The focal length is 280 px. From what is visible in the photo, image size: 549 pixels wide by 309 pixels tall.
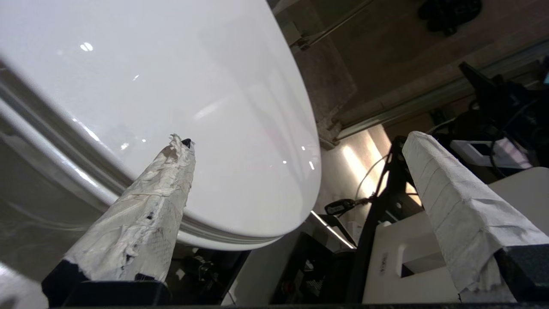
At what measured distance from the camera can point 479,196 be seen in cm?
8.7

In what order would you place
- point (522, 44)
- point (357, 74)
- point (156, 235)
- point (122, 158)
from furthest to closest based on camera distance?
point (357, 74) → point (522, 44) → point (122, 158) → point (156, 235)

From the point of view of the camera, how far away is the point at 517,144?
507 millimetres

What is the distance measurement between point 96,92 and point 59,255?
464 mm

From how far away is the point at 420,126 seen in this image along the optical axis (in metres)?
1.192

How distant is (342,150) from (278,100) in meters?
1.118

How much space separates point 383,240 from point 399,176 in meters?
0.181

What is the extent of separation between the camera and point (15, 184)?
0.490 m

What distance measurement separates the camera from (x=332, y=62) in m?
1.645

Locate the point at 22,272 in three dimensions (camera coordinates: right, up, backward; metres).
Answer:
(-0.440, -0.193, -0.475)

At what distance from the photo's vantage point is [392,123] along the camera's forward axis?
4.090 feet

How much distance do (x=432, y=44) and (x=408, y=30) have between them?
0.448ft

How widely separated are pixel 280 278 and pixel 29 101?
19.50 inches

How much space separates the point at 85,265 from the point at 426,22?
5.435 feet

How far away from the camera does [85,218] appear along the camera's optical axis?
561mm

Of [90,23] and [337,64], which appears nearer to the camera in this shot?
[90,23]

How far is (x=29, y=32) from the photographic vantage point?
0.634ft

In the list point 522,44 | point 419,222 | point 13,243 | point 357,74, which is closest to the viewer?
point 419,222

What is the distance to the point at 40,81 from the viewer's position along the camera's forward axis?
19.1cm

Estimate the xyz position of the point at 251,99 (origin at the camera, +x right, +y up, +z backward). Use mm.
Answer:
(-33, 77, -354)

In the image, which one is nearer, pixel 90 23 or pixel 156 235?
pixel 156 235

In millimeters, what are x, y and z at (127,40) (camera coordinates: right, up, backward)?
(-135, 107, -247)

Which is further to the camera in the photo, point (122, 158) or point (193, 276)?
point (193, 276)
